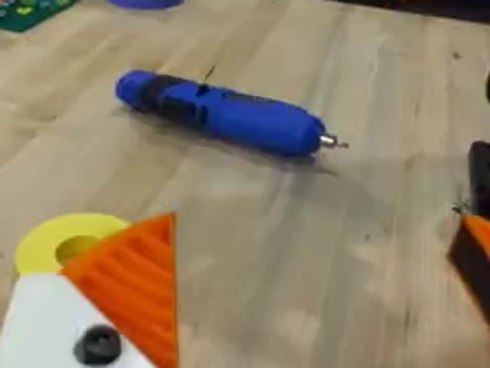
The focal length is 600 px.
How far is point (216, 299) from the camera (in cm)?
39.6
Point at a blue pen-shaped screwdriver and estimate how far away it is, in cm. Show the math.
Pixel: (219, 113)
Endpoints: (117, 84), (347, 147)
Size in pixels = √((347 − 117)² + (147 − 84)²) = 238 px
Real size ≈ 22.9 cm
Distance from the camera = focal length × real size ÷ size in pixels = 600 × 22.9 ÷ 238 = 57.7 cm
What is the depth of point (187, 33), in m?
0.784
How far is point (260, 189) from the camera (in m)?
0.503
